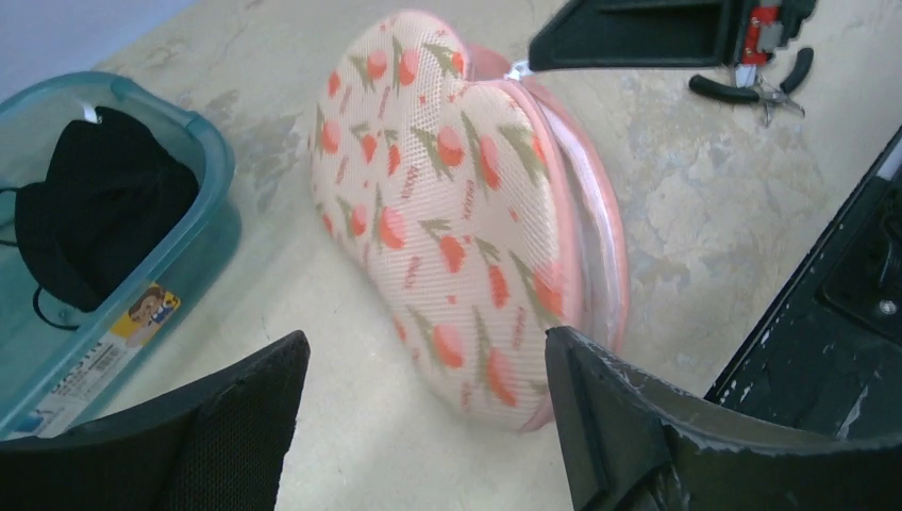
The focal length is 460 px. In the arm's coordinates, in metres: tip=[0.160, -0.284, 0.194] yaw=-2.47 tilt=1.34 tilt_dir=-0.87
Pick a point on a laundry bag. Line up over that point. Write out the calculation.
Laundry bag: at (465, 201)
Where the gripper would land: (468, 413)
Offset right in the picture ≈ 0.005 m
Offset up in the picture ≈ 0.098 m
Picture right, in the arm's axes = (cos(yaw), sin(yaw)) = (cos(-2.47), sin(-2.47)) = (-0.783, -0.622)
Picture up, in the arm's axes = (-sin(yaw), cos(yaw)) = (0.622, -0.783)
Move = offset right × picture right + offset up × picture up = 0.005 × (-0.783, -0.622) + 0.098 × (0.622, -0.783) = (0.057, -0.080) m
New position = tip + move = (0.160, -0.284) + (0.057, -0.080) = (0.217, -0.364) m
Distance to move = √(0.057² + (-0.080)²) = 0.098 m
Lined up before the move (within 0.02 m)? 0.098 ≥ 0.02, so no
